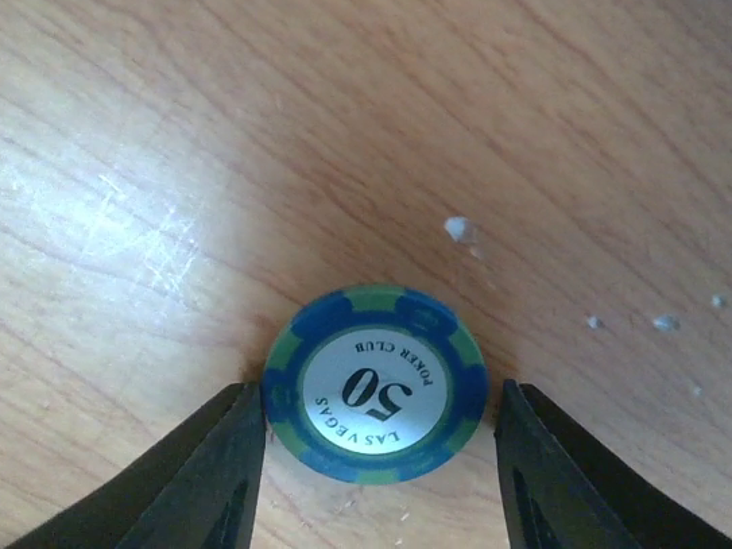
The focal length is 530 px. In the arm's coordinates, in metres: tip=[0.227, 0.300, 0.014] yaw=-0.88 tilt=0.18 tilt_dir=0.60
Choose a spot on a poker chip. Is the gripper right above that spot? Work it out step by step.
Poker chip: at (375, 379)
Spot straight below the gripper: (380, 411)
Offset right in the picture ~ -0.001 m
Offset up in the picture ~ 0.008 m
Picture right, in the arm's axes = (cos(yaw), sin(yaw)) = (cos(-0.88), sin(-0.88)) = (0.637, -0.771)
Picture up, in the arm's axes = (-sin(yaw), cos(yaw)) = (0.771, 0.637)
Move = offset right * picture right + offset up * picture up = -0.001 * (0.637, -0.771) + 0.008 * (0.771, 0.637) = (0.006, 0.006) m
Goal = tip + move = (0.227, 0.300) + (0.006, 0.006) = (0.233, 0.306) m
Length of the move = sqrt(0.006**2 + 0.006**2) = 0.008 m
Lined up (within 0.02 m)? 0.008 < 0.02, so yes
